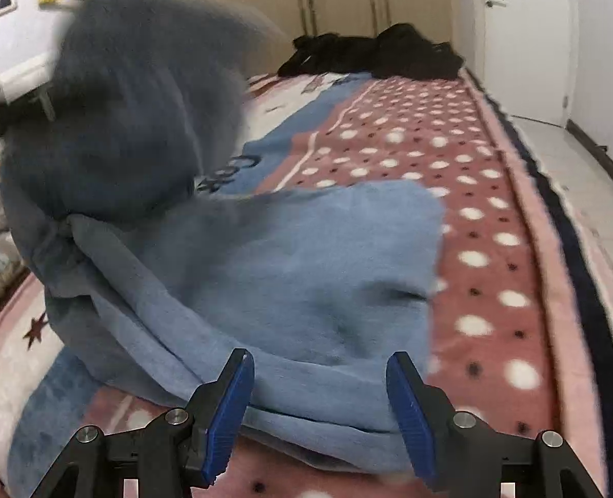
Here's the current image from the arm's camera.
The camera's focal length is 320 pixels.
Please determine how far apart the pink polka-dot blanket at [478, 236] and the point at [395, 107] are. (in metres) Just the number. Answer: 0.423
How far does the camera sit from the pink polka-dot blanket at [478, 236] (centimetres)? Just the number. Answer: 22.7
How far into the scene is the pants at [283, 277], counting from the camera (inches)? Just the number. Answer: 7.2
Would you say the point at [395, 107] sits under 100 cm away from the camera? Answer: yes
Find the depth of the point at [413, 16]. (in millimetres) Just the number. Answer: 1429
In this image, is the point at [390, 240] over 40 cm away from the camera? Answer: no
